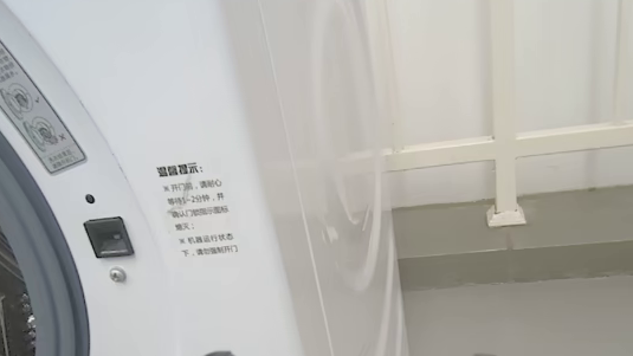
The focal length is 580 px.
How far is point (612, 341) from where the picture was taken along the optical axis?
87.4 cm

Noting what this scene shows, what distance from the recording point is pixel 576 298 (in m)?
1.015

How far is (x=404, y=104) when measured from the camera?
4.036ft

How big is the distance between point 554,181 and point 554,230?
0.636ft

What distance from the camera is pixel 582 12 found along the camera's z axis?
3.683 ft

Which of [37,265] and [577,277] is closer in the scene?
[37,265]

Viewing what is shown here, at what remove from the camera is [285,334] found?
0.294 meters

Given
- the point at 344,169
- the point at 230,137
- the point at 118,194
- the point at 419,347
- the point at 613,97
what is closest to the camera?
the point at 230,137

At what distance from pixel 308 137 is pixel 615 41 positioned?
3.173 ft

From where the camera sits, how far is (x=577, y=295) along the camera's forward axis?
1021mm

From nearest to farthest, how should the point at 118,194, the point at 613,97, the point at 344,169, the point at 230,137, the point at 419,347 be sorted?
the point at 230,137 → the point at 118,194 → the point at 344,169 → the point at 419,347 → the point at 613,97

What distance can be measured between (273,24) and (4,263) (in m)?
0.620

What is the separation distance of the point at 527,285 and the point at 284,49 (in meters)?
0.916

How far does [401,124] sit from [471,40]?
0.200 meters

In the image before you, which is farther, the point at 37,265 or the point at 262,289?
the point at 37,265

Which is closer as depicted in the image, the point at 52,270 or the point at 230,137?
the point at 230,137

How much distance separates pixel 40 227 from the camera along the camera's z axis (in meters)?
0.323

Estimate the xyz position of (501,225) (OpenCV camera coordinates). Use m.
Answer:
(0.376, 0.095, 1.196)

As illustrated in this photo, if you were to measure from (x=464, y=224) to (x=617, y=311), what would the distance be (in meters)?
0.379

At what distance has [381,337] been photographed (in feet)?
1.818

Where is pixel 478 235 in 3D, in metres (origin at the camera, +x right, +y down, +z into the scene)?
(0.325, 0.114, 1.174)

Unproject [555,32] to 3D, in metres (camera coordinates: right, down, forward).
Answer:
(0.437, -0.261, 1.143)

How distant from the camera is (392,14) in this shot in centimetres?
118.8
